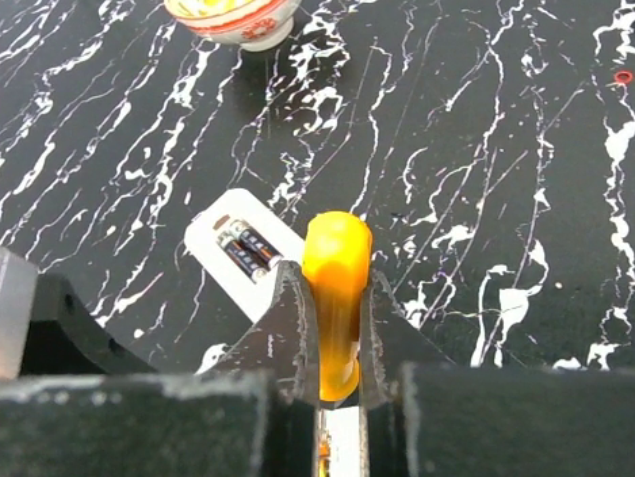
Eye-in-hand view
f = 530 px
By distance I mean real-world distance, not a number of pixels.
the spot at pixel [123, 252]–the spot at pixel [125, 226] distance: 2 centimeters
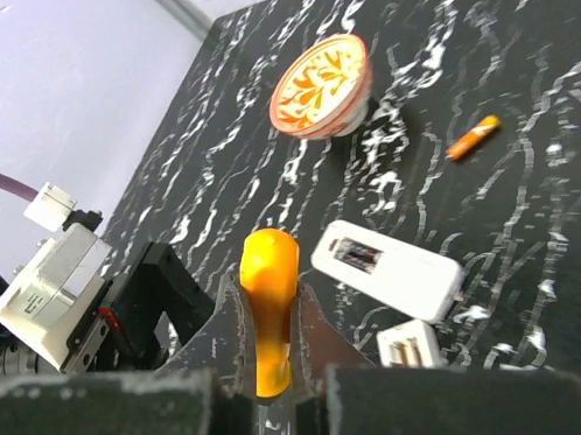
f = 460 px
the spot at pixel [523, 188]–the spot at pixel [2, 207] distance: 72 centimeters
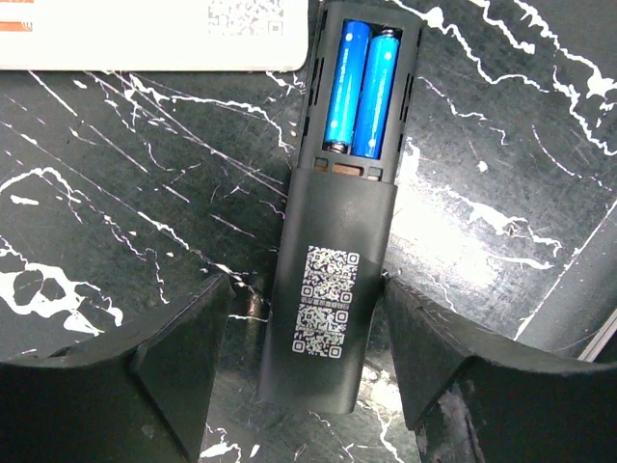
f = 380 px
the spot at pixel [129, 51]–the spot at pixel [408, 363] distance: 15 centimeters
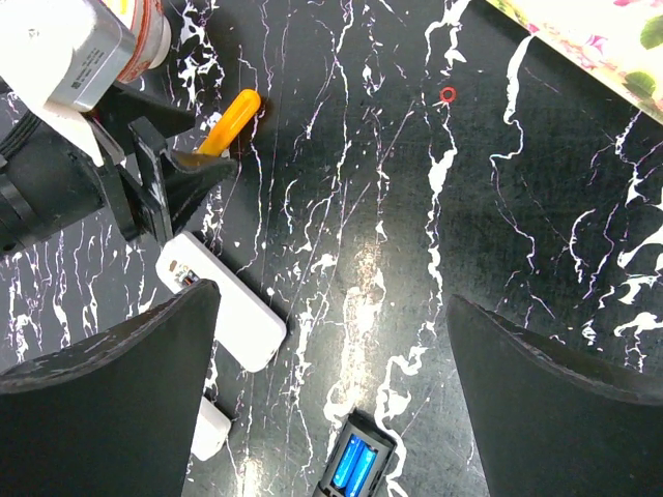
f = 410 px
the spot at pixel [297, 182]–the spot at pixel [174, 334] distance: 20 centimeters
